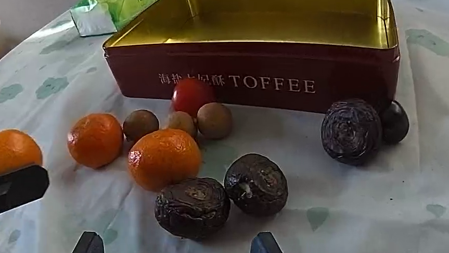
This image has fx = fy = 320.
> If the dark wrinkly fruit at (353, 132) got shoved away from the red tomato at (191, 94), would it move to the right from the camera's view?
Yes
> For a vector drawn from the dark wrinkly fruit at (353, 132) to the dark wrinkled fruit at (254, 181) in image coordinates, does its horizontal component point left or right?
Left
> Poking the orange at (167, 156) so it drifts away from the dark wrinkled fruit at (254, 181): left or right side, as the camera sees it?
Right
